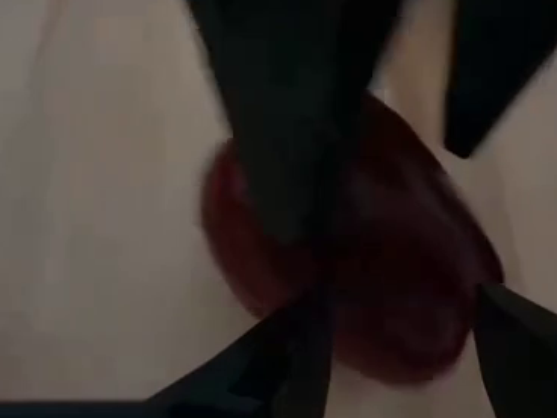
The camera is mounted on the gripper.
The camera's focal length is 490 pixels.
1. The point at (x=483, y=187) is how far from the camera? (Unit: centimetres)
~19.5 centimetres
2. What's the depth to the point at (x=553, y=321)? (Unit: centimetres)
~7.6 centimetres
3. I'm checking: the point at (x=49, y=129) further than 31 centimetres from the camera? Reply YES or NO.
NO
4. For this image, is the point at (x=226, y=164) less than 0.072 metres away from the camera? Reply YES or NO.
NO
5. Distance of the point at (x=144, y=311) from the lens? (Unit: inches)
~6.1 inches
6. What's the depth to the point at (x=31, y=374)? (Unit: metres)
~0.143 metres
